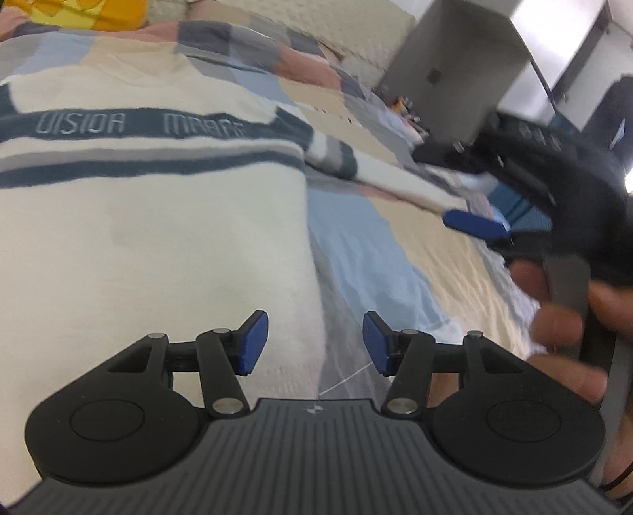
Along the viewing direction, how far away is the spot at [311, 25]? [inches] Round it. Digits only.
39
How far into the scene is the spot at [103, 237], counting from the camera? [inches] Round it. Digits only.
8
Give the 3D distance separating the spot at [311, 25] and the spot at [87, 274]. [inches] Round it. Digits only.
50
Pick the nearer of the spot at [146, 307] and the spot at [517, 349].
spot at [146, 307]
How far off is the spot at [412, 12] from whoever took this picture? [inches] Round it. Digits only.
45
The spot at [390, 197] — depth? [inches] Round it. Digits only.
22
